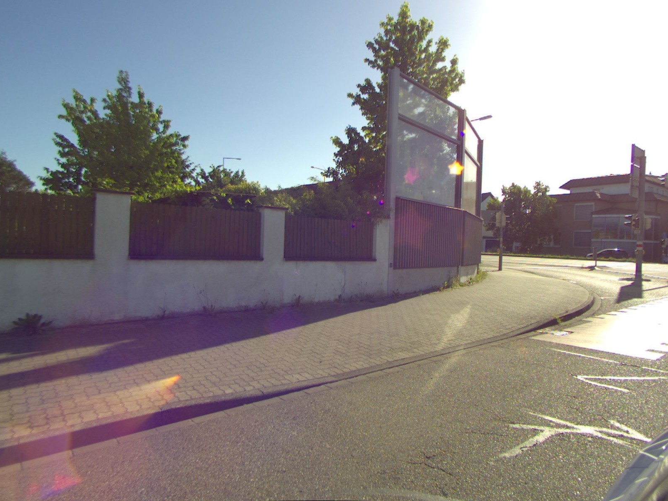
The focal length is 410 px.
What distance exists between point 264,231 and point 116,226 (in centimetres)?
269

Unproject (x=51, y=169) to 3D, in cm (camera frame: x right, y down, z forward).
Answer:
(-974, -269, 1394)

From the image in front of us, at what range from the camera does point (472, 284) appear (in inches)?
524

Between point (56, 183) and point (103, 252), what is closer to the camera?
point (103, 252)

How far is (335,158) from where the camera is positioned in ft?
44.7

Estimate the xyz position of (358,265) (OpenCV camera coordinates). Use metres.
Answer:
(0.58, 0.33, 9.71)

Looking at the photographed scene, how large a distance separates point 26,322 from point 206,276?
2689 mm

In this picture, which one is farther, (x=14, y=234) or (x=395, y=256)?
(x=395, y=256)

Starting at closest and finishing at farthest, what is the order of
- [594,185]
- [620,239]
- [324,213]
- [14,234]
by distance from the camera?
[14,234]
[324,213]
[620,239]
[594,185]

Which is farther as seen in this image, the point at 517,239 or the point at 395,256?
the point at 517,239

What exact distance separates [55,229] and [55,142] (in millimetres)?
10331

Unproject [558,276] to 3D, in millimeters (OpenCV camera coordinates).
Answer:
(9739, 1066, 18386)

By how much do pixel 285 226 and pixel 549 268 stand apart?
1998cm

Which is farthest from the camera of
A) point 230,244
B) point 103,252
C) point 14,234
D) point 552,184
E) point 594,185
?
point 594,185

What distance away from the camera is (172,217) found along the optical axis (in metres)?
7.06

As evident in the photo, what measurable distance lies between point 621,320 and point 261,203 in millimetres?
7733

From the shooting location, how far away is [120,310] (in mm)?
6532

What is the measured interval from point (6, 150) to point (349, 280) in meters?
19.7

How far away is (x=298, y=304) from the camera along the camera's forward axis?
8559 mm

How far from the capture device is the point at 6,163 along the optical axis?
19.1m

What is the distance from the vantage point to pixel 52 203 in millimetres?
5942

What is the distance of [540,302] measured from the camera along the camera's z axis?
1031 centimetres

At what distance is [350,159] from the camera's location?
12.9 m
